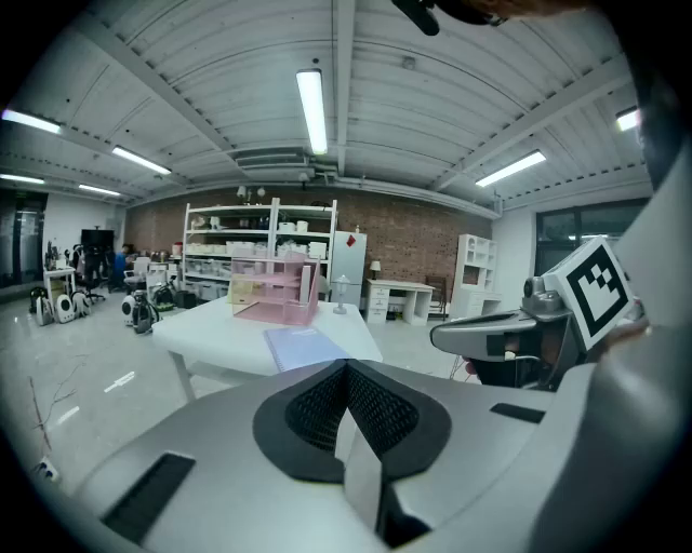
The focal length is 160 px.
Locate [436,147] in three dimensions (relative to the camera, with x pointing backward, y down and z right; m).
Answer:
(-1.871, -1.977, 1.385)

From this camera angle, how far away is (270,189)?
9.953 feet

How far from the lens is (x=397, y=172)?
2.791 meters

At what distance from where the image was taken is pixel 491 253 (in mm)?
2984

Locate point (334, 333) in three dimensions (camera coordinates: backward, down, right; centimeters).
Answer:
(-58.5, 20.2, -3.5)

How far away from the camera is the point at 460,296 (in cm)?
302.5

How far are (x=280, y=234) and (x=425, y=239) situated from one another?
9.357 ft

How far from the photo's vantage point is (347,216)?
311.6 centimetres

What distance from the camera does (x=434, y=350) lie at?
1.974 meters

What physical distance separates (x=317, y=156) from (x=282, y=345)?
10.387 ft

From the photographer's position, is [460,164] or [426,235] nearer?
[460,164]

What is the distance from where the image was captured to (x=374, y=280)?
3.085 meters

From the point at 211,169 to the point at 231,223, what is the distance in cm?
137.7

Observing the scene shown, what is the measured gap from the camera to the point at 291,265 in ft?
2.116

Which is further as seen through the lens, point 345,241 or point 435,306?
point 435,306

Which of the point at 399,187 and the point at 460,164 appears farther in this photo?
the point at 399,187

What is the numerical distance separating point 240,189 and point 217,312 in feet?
9.436

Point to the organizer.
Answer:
(276, 292)

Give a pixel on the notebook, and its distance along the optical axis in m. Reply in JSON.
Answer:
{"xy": [306, 349], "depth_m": 0.437}
